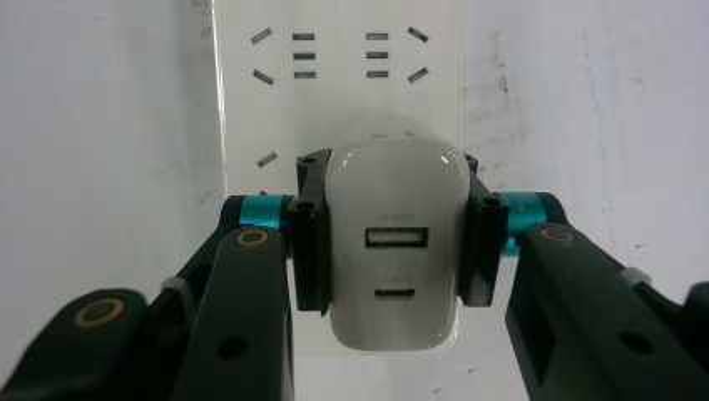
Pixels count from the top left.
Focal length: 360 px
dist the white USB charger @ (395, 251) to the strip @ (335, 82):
6.9 cm
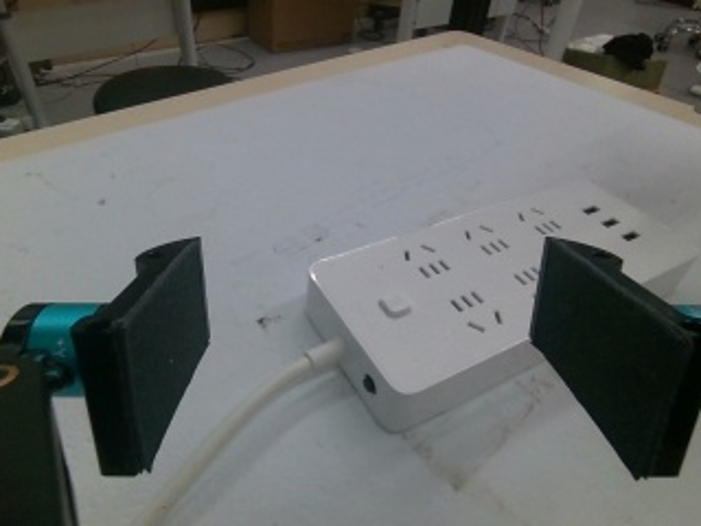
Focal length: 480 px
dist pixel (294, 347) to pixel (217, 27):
283.9 cm
